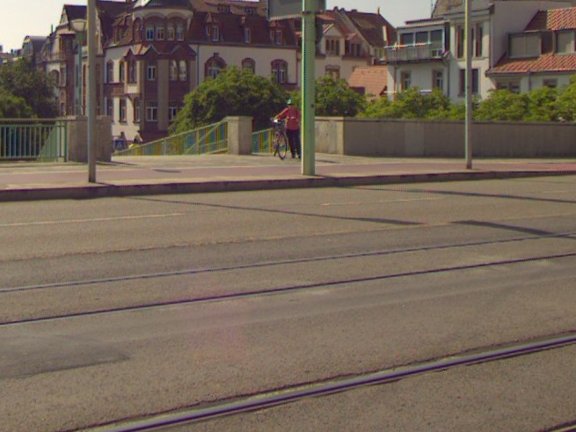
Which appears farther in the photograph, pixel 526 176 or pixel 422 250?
pixel 526 176

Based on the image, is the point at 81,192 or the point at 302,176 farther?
the point at 302,176

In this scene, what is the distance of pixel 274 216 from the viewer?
39.3 ft

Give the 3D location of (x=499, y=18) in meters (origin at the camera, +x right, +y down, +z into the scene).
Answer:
(14.35, -13.19, 62.33)

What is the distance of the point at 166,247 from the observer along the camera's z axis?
8.52m

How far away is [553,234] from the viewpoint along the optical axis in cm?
1058

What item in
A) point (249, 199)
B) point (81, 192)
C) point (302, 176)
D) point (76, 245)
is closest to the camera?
point (76, 245)

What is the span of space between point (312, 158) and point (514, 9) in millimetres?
44894

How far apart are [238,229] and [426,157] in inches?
565

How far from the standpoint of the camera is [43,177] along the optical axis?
50.7ft

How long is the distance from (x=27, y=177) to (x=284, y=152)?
975 centimetres

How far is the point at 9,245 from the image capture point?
29.1 ft

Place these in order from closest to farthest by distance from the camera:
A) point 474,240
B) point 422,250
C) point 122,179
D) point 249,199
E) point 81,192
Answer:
point 422,250 → point 474,240 → point 249,199 → point 81,192 → point 122,179

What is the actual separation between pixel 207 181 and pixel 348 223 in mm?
7353

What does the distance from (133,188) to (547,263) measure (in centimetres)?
908

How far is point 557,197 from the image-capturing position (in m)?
15.7

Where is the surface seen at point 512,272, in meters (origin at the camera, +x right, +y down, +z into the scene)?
(1.88, 0.44, 8.12)

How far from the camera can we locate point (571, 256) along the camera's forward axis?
9.16 metres

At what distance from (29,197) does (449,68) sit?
54.1 metres

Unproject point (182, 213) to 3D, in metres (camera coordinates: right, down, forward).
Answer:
(-1.50, -0.03, 12.25)

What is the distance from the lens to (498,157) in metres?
25.4

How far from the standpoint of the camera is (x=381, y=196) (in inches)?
598

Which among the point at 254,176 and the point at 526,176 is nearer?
the point at 254,176
